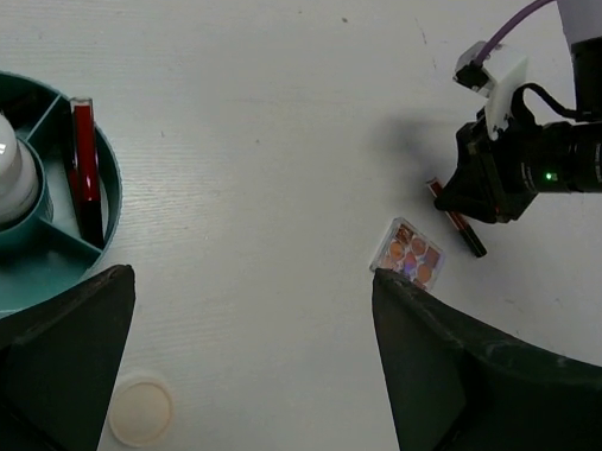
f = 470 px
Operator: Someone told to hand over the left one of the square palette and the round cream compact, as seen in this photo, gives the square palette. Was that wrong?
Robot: yes
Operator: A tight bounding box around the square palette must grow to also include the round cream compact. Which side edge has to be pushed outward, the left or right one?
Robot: left
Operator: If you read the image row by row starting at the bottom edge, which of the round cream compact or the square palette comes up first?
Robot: the round cream compact
